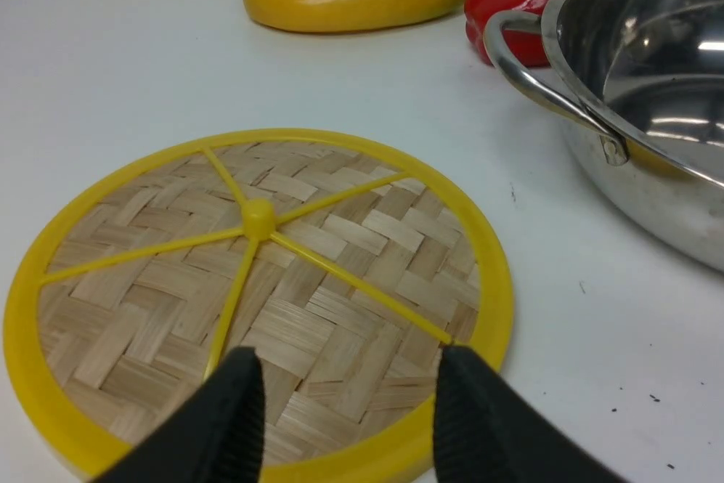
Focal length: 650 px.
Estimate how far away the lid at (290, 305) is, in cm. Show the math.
Real span: about 21.6 cm
Endpoints: (9, 294), (514, 315)
Span in pixels = sqrt((514 - 9)^2 + (315 - 294)^2) = 505 px
Distance = focal length * real span / span in pixels = 650 * 21.6 / 505 = 27.8 cm
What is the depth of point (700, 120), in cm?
39.4
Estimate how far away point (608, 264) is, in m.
0.320
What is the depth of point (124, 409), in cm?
24.0
